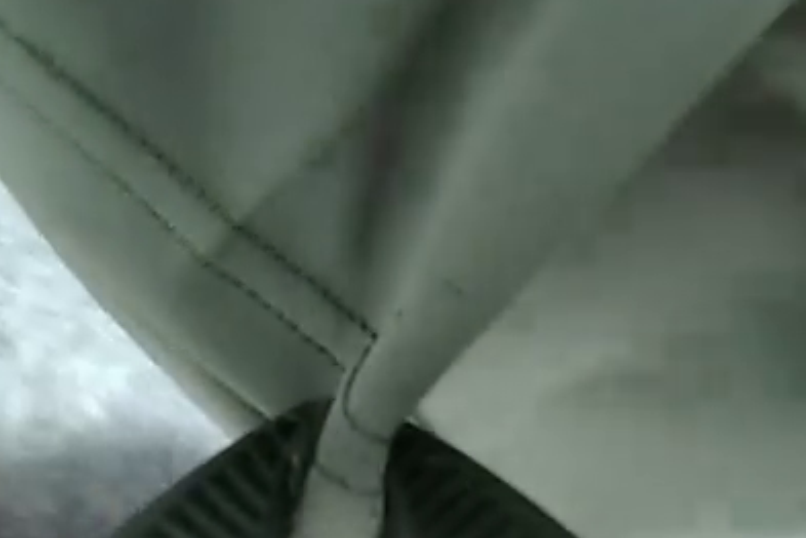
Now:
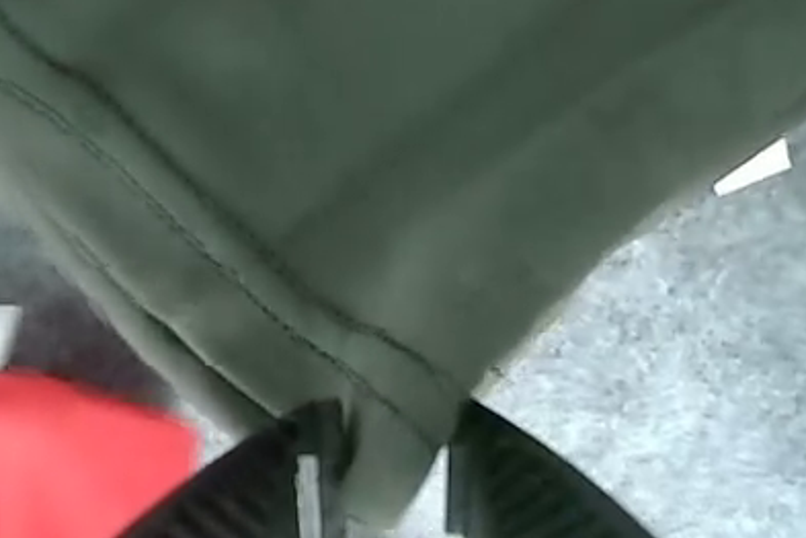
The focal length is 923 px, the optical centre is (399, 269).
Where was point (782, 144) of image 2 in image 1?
out of view
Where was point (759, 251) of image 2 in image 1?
out of view
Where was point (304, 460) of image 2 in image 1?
on the gripper
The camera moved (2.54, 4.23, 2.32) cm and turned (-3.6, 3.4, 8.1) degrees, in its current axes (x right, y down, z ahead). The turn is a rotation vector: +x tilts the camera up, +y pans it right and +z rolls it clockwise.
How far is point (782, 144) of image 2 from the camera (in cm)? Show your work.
Same point in image 1: out of view, so can't triangulate
Depth by eye ≈ 17.1 cm
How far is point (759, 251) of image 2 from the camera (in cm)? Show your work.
Same point in image 1: out of view, so can't triangulate
Depth by eye ≈ 18.2 cm
